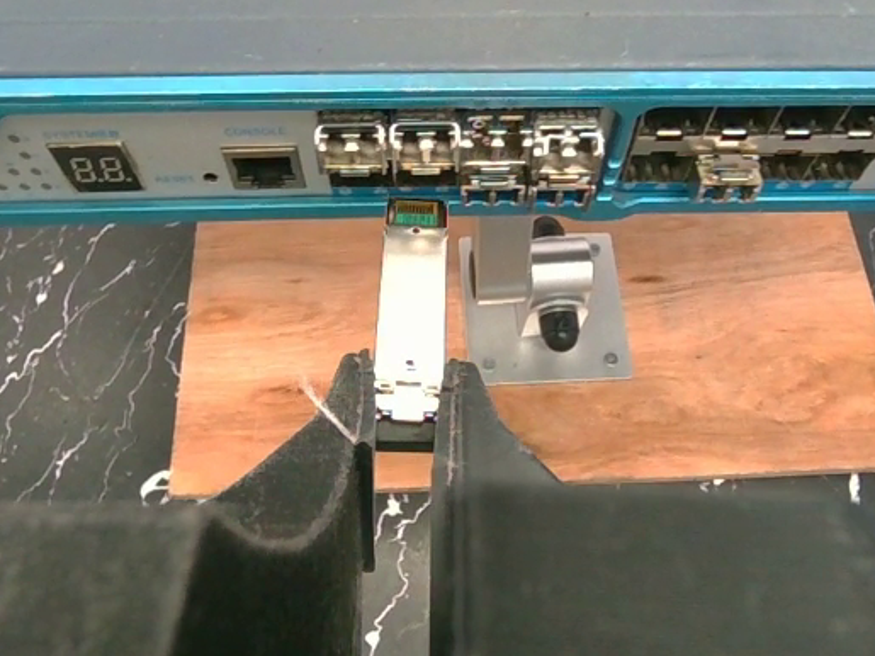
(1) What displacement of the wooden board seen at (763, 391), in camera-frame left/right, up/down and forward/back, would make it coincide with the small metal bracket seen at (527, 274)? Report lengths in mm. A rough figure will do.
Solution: left by 149, up by 70, back by 54
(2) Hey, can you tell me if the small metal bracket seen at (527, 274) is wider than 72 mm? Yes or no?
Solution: Yes.
